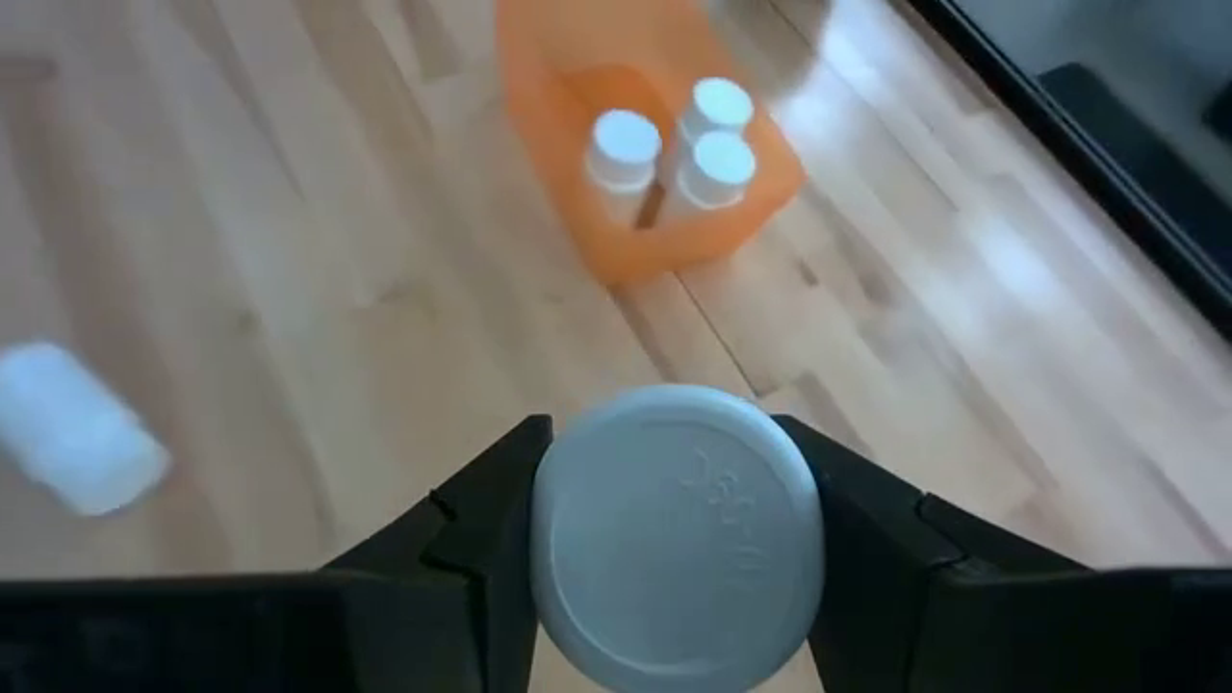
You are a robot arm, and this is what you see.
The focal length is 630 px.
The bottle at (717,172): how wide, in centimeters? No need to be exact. 4 cm
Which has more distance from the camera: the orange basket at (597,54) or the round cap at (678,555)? the orange basket
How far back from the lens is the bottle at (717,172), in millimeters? 332 mm
